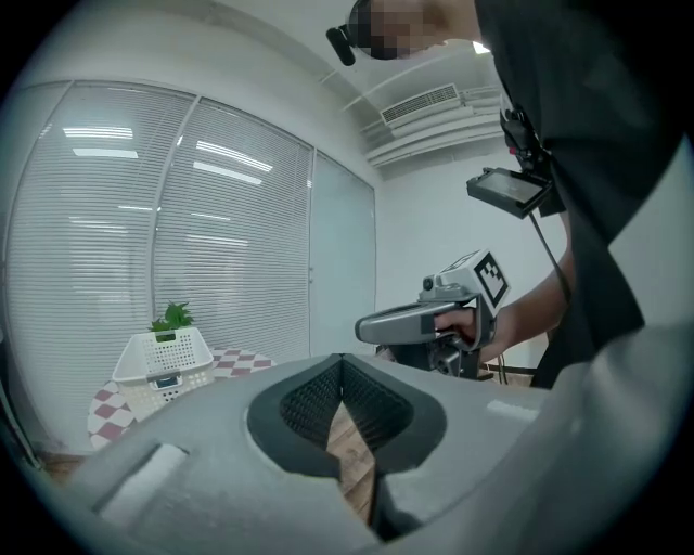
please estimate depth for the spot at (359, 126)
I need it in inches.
73.8 inches.

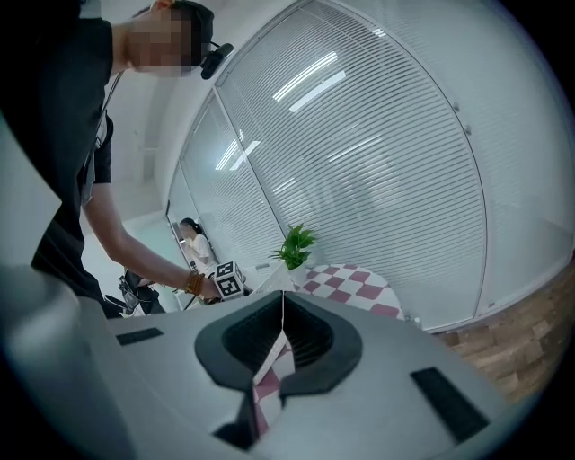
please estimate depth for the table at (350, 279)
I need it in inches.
19.8 inches.

